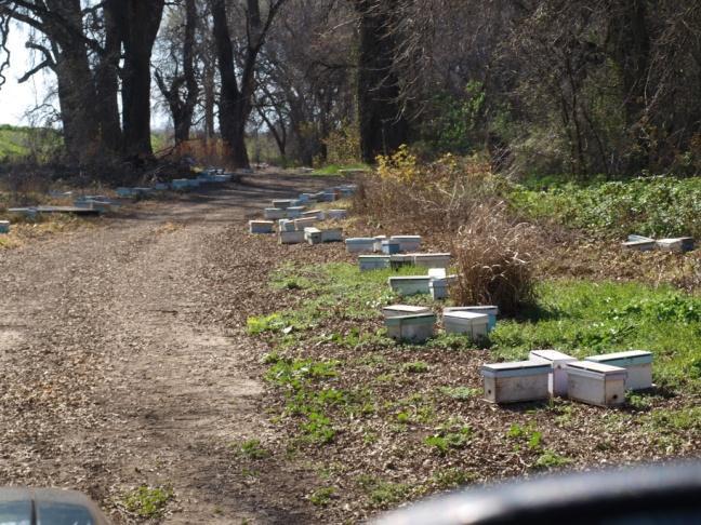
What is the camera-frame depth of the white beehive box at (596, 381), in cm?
705.5
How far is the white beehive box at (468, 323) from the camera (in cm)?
914.8
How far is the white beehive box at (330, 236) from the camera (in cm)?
1782.8
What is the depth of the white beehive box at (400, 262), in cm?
1375.0
